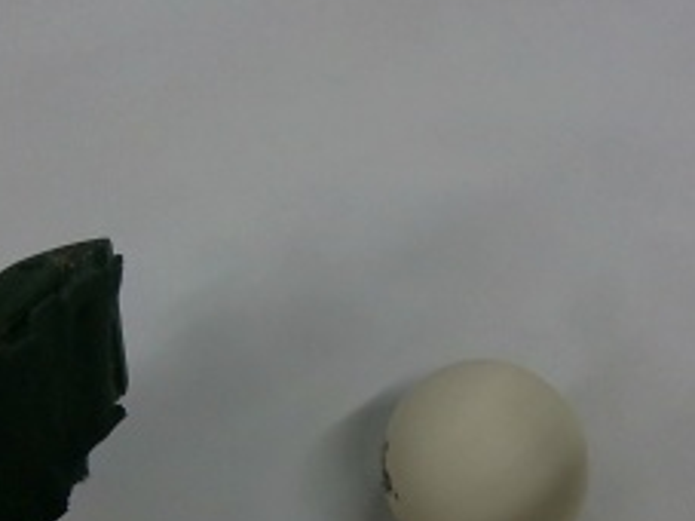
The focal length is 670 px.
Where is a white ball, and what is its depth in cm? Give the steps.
Location: (485, 464)
Edges: (384, 465), (586, 465)
Span in pixels = 586 - 384 = 202 px
Real span ~ 3.8 cm
Depth = focal length * real span / span in pixels = 670 * 3.8 / 202 = 12.6 cm
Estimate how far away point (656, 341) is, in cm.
17.0
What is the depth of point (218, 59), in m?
0.217
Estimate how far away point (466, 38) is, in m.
0.227
